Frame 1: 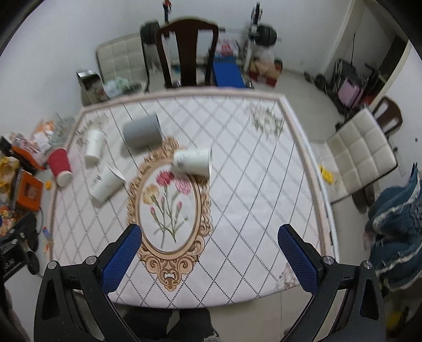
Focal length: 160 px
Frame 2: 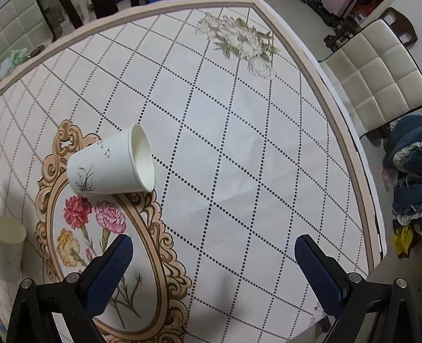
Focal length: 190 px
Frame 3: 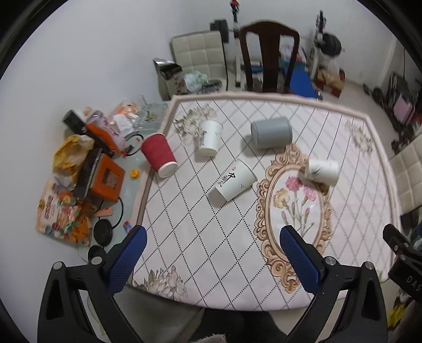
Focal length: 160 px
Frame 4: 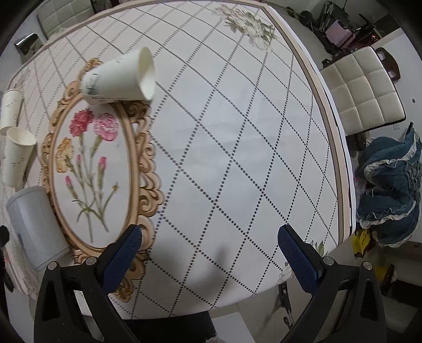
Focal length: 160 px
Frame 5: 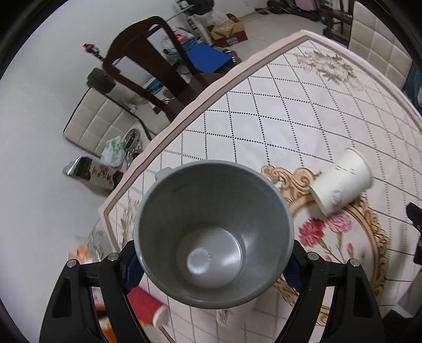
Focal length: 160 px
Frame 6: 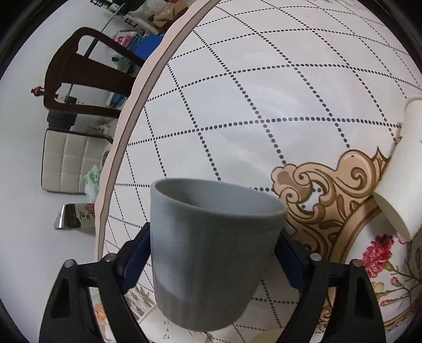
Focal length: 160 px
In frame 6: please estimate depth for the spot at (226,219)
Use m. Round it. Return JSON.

{"result_m": 0.06}

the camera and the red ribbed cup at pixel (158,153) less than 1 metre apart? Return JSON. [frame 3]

{"result": true}

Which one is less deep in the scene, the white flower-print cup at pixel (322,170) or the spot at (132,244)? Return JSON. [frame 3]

{"result": "spot at (132,244)"}

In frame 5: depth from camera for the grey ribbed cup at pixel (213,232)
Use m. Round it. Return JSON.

{"result_m": 0.13}

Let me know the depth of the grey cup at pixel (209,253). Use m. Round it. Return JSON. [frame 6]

{"result_m": 0.07}

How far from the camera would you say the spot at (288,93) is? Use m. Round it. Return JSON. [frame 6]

{"result_m": 0.11}

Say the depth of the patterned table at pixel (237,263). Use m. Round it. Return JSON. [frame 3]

{"result_m": 0.33}

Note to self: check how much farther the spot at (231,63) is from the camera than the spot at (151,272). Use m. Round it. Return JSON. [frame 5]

{"result_m": 1.08}

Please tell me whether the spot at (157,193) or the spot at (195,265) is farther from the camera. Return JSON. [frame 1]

{"result": "spot at (157,193)"}

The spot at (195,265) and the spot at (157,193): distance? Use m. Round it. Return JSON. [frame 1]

{"result_m": 0.19}

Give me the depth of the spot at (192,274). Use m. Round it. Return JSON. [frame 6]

{"result_m": 0.07}

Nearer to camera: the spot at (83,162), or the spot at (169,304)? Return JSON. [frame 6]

{"result": "spot at (169,304)"}

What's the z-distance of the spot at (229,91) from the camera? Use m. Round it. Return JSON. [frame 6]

{"result_m": 0.14}

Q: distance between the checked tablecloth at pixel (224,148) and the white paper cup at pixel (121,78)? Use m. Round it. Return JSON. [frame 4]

{"result_m": 0.15}

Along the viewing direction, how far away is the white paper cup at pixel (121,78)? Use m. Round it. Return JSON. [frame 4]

{"result_m": 0.13}

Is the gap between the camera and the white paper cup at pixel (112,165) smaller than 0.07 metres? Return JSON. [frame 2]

{"result": false}

